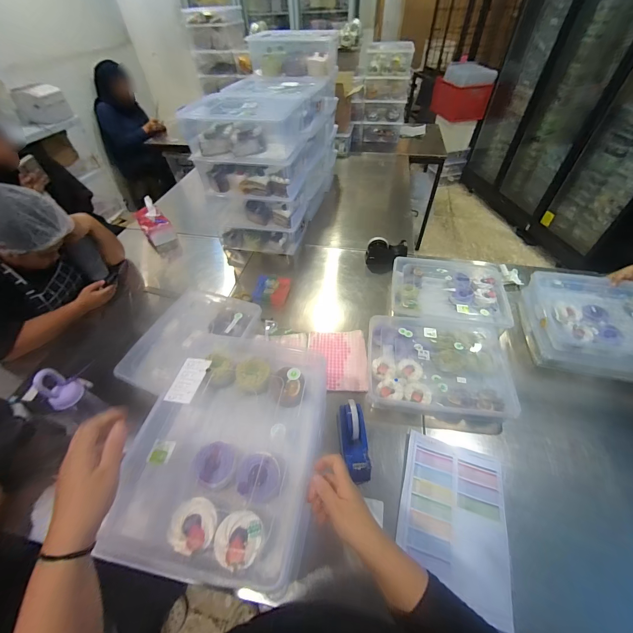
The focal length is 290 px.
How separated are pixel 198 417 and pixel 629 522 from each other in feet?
3.028

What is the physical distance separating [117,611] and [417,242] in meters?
2.460

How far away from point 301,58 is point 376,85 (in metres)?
0.768

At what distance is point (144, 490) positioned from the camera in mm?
459

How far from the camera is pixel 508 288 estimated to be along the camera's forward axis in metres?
1.073

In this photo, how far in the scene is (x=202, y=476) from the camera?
0.443 metres

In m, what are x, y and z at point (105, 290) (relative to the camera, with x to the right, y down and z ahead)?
(-0.736, -0.090, 1.006)

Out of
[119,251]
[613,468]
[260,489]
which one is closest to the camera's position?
[260,489]

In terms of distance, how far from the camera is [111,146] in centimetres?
213.3

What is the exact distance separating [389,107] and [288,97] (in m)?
1.077

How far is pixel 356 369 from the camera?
2.711 feet

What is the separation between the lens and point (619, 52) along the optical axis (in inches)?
64.62

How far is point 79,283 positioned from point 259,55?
1.139 meters

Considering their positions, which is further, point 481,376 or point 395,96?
point 395,96

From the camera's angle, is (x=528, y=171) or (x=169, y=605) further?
(x=528, y=171)

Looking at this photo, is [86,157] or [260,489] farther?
[86,157]

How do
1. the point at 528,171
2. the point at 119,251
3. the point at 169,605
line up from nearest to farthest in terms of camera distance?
the point at 169,605 → the point at 119,251 → the point at 528,171

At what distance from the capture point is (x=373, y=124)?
1873 mm

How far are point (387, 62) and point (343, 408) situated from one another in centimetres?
196.5

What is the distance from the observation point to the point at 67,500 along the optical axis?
0.299 metres

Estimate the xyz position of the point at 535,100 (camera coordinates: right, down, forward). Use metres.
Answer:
(1.468, -1.448, 1.940)

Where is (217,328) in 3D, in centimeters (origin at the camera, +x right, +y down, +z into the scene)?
(-30.1, 3.8, 88.3)

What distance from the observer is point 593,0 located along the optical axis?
1549 millimetres
